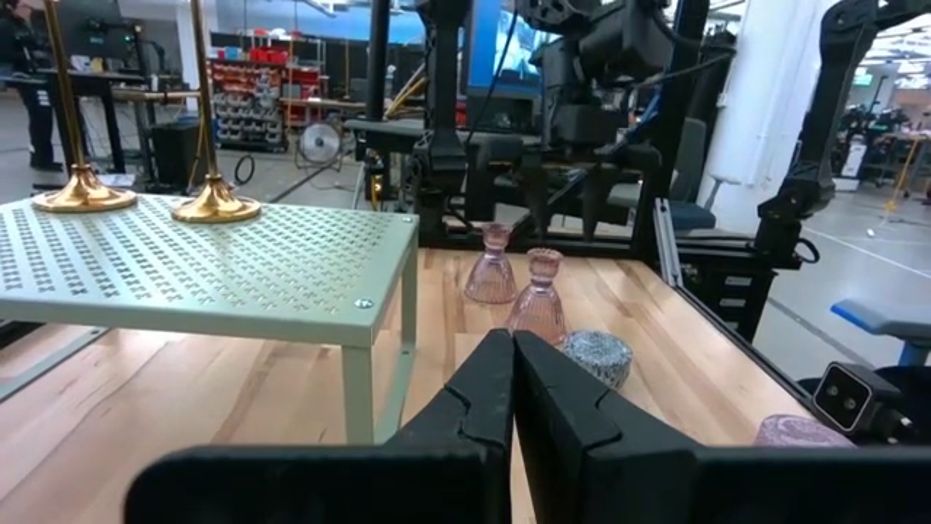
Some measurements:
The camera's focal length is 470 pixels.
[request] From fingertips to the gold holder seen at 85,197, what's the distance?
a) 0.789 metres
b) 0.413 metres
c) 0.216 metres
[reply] b
